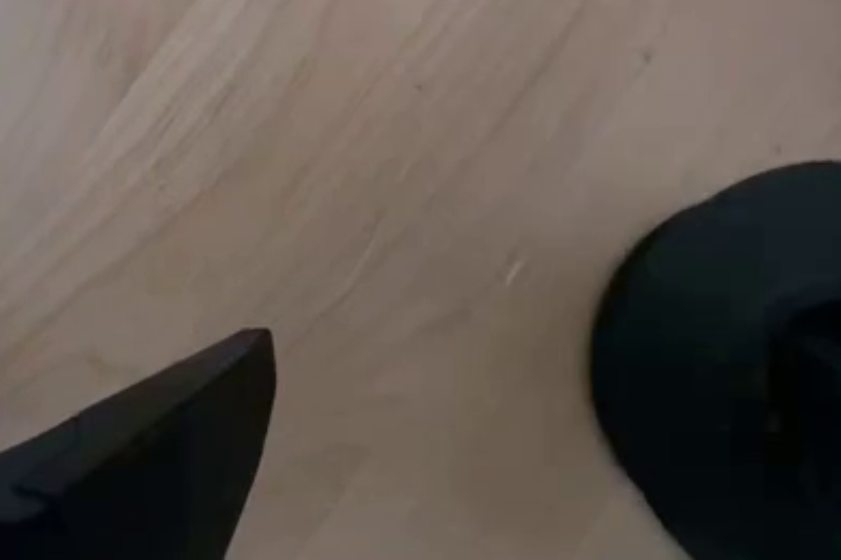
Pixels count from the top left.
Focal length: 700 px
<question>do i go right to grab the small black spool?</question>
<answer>yes</answer>
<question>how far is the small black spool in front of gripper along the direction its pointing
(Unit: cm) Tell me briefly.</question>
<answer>About 1.8 centimetres along the axis.</answer>
